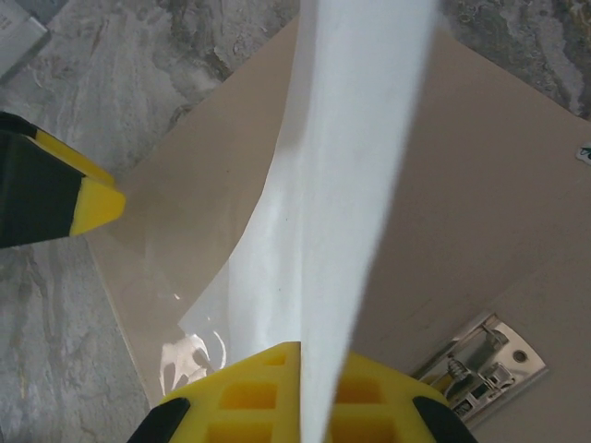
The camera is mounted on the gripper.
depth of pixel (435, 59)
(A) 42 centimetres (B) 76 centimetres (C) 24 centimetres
C
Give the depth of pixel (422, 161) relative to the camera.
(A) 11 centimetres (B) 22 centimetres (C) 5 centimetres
B
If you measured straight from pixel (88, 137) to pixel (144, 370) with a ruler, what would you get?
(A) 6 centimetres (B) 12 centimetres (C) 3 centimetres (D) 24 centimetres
D
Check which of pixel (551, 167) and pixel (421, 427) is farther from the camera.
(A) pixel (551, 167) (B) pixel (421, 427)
A
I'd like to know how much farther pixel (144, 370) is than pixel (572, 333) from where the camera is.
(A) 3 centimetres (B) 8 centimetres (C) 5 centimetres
B
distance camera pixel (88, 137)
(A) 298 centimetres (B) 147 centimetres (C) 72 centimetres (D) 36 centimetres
D
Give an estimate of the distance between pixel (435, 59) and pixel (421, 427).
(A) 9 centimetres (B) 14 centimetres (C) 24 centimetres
C
